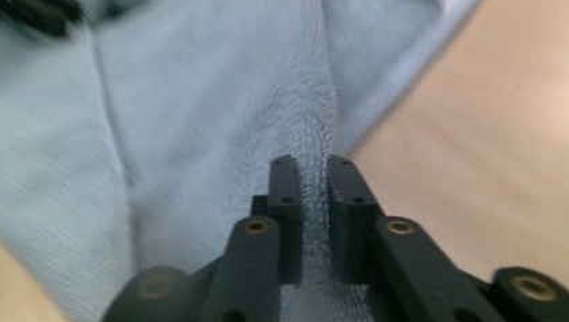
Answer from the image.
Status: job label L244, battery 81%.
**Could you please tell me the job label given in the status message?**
L244

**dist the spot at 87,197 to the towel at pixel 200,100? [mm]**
92 mm

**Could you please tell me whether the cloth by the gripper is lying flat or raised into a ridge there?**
The cloth is raised into a ridge between the gripper's fingers.

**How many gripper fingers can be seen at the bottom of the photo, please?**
Two fingers

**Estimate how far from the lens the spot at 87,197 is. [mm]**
180 mm

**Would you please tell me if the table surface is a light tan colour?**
Yes, it is.

